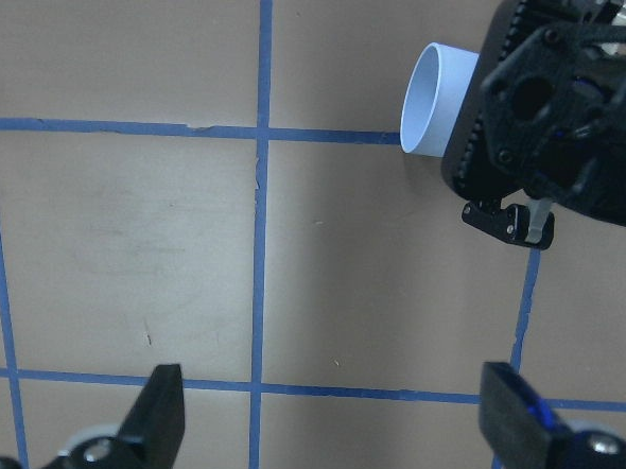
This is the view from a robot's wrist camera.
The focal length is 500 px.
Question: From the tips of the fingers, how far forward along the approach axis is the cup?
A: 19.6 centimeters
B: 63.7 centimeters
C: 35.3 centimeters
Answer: A

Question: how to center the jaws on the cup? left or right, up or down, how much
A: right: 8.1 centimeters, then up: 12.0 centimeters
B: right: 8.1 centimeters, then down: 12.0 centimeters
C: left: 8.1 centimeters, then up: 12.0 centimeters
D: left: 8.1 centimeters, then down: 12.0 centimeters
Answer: A

